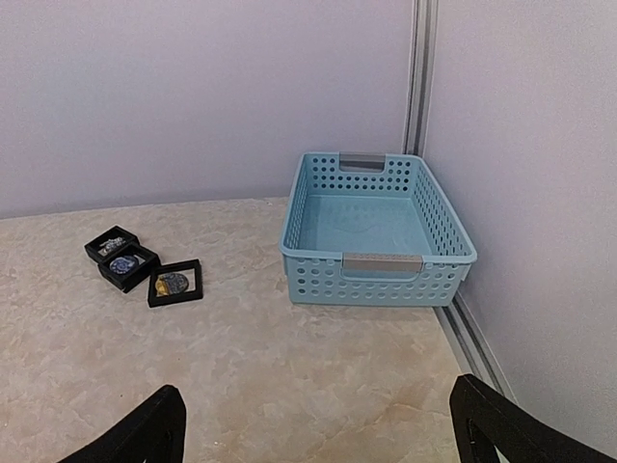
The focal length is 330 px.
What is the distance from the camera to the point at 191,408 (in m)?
0.256

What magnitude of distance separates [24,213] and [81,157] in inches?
9.93

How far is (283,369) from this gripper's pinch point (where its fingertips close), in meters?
0.223

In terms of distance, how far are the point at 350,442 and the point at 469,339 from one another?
7.13 inches

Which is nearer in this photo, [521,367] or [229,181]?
[521,367]

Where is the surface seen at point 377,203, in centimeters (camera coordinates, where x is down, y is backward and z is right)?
(-5.1, -57.0, 11.7)

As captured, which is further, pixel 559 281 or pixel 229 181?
pixel 229 181

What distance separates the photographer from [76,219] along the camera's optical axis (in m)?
0.535

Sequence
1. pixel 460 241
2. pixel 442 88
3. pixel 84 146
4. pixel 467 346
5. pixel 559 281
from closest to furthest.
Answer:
pixel 559 281, pixel 467 346, pixel 460 241, pixel 442 88, pixel 84 146

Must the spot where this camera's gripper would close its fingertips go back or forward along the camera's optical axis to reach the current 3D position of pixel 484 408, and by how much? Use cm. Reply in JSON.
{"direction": "back", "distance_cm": 2.4}

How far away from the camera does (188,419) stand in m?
0.247

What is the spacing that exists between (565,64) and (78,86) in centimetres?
70.0

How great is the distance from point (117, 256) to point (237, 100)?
0.313 m

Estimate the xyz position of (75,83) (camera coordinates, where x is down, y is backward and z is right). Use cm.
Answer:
(-27.1, -45.0, -42.9)

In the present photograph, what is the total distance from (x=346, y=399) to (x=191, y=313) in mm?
200

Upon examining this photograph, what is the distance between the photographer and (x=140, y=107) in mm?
495

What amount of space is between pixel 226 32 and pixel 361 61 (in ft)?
0.736

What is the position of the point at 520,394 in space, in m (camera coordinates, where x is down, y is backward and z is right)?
(0.169, -0.264, 0.217)

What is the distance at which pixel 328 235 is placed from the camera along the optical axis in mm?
485

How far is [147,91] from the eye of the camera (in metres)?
0.482

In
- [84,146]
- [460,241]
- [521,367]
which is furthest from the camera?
[84,146]

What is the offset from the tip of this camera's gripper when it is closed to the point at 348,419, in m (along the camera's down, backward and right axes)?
(0.111, -0.161, 0.032)

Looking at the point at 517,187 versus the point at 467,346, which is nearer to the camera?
the point at 517,187

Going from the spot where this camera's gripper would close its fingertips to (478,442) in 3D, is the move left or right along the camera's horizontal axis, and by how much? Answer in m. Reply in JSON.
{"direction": "right", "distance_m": 0.046}

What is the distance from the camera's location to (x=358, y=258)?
1.023 feet

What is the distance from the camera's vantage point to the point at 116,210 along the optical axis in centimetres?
56.3

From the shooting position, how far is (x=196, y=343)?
1.055ft
